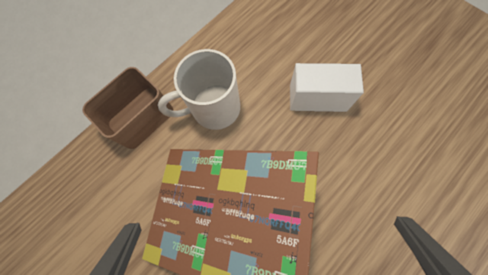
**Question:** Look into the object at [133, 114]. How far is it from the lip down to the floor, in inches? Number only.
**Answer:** 2.5

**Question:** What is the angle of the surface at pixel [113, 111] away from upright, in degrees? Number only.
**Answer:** 2

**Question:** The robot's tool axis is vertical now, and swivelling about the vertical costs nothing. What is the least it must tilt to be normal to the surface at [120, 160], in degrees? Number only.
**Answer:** 0

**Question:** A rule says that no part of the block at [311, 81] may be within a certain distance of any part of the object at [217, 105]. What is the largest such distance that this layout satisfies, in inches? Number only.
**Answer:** 3.2

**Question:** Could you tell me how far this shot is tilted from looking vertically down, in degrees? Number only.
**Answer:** 17

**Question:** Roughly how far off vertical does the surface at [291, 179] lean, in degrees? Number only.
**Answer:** 61

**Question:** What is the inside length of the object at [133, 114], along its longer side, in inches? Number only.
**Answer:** 3.7

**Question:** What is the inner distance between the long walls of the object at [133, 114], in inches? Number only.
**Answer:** 2.6

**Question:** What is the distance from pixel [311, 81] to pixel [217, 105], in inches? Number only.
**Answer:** 5.2

